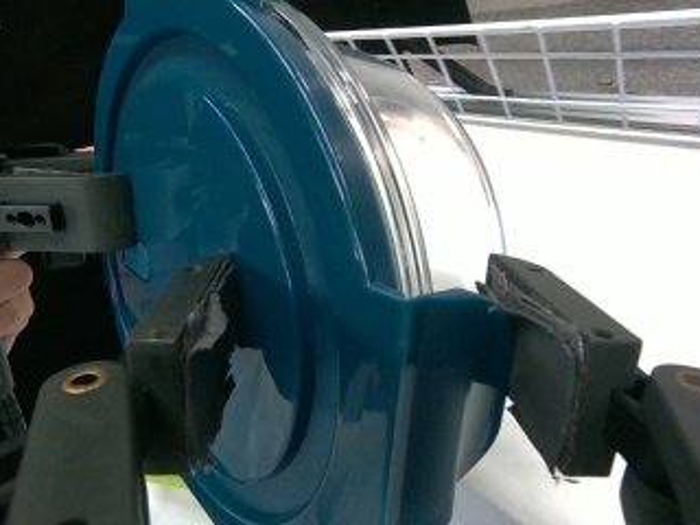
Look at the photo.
1. What is the distance between the lid at (x=217, y=165) and pixel (x=364, y=187), measured point to point? Tell me briefly.
Straight line: 3.7cm.
2. The lid at (x=217, y=165) and pixel (x=637, y=467): which of them is farther from the lens? Answer in a sentence.
I think the lid at (x=217, y=165).
3. For pixel (x=484, y=313) and pixel (x=3, y=180), whose distance to the camera is larger? Answer in a sentence.
Pixel (x=3, y=180) is the farther one.
4. How far from the camera would you say pixel (x=64, y=235) is? Tell me briefly.
13.9cm.
5. How far away does pixel (x=143, y=368) sit from the point where this was shot? Tell me briefly.
About 6.3cm from the camera.
6. what's the real distance pixel (x=143, y=368) to pixel (x=3, y=180)
Tell me briefly.
Around 11.3cm.
